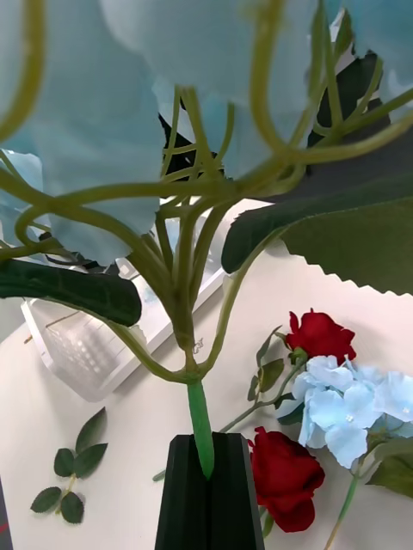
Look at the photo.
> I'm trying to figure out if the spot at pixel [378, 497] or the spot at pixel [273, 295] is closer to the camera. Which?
the spot at pixel [378, 497]
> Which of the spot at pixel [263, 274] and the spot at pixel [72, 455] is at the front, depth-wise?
the spot at pixel [72, 455]
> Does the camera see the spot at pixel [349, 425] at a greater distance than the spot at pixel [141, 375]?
nope
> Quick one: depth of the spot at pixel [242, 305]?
approximately 578 mm
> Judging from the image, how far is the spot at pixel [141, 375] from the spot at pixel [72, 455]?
approximately 152 mm
